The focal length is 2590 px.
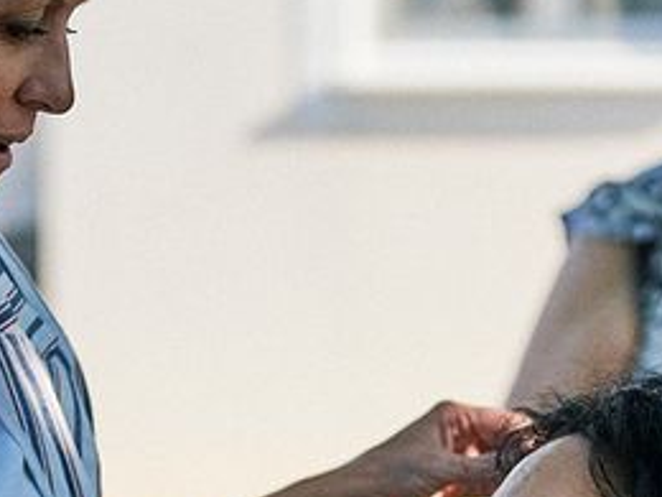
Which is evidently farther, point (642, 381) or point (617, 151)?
point (617, 151)

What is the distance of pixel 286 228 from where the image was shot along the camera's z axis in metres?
8.29

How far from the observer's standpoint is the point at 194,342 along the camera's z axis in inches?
327

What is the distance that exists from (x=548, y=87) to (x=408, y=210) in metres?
0.59

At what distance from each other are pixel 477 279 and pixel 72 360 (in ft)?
19.6

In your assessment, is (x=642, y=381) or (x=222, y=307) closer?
(x=642, y=381)

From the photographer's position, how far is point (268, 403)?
8.28 m

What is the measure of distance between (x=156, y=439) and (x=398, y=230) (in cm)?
102

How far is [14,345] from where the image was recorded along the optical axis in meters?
2.19

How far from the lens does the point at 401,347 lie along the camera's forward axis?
822cm

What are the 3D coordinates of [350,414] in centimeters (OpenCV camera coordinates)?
(6, 52, 824)

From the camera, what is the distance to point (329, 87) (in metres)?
8.21

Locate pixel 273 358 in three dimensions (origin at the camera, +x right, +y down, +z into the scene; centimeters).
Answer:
(-18, 35, 829)

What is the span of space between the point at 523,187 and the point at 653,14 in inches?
27.6

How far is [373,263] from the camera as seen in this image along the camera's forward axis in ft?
27.1

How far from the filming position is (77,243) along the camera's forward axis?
8.32 meters

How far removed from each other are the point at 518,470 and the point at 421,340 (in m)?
6.02

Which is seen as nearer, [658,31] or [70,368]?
[70,368]

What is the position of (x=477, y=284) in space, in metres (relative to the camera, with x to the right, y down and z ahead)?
(0.46, 0.11, 8.21)

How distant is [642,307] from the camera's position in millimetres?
3395

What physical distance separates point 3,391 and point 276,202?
6.17m
